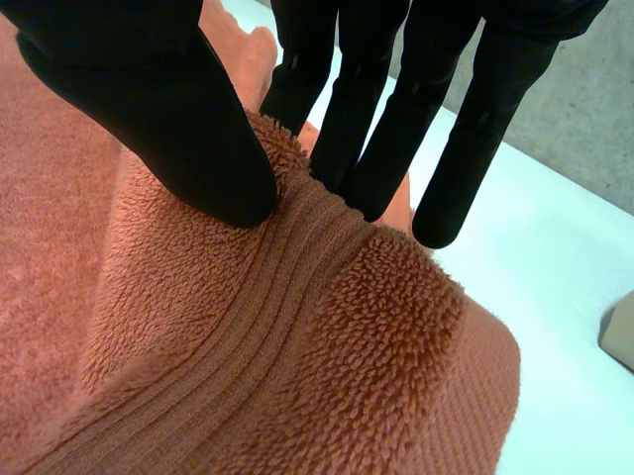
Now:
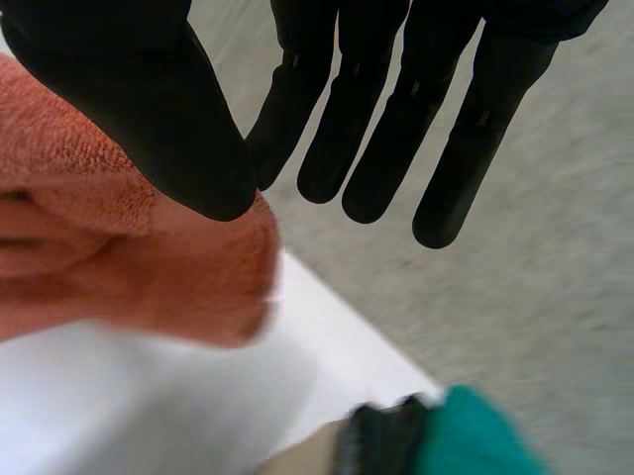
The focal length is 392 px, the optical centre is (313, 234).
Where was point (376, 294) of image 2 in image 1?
[631, 176]
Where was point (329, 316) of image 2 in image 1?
[584, 201]
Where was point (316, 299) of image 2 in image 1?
[565, 187]
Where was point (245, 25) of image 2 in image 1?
out of view
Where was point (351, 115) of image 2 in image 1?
moved
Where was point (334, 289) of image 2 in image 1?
[575, 180]
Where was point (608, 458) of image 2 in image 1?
out of view
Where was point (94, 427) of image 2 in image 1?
[481, 264]
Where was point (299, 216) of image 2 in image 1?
[528, 110]
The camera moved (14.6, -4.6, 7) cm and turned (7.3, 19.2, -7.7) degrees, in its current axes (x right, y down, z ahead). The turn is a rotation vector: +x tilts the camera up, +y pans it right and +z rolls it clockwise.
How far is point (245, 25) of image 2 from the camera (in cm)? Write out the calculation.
Match in image 1: out of view, so can't triangulate
Depth by eye ≈ 56.5 cm
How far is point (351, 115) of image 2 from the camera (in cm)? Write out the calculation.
Match in image 1: it moved, so can't triangulate
Depth by eye ≈ 13.2 cm
